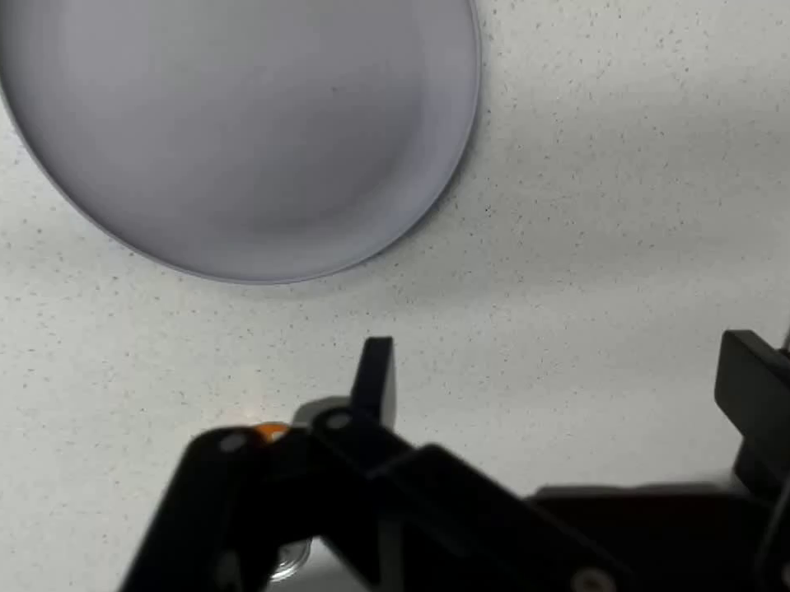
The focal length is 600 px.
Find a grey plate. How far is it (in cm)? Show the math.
Location: (245, 126)
Edges: (25, 141), (466, 141)
Size in pixels = 466 - 25 = 441 px
True size ≈ 25.5 cm
Distance from the camera = focal length · true size / size in pixels = 600 · 25.5 / 441 = 34.7 cm
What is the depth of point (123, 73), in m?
0.337
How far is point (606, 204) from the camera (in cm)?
46.6
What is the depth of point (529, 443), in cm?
56.4
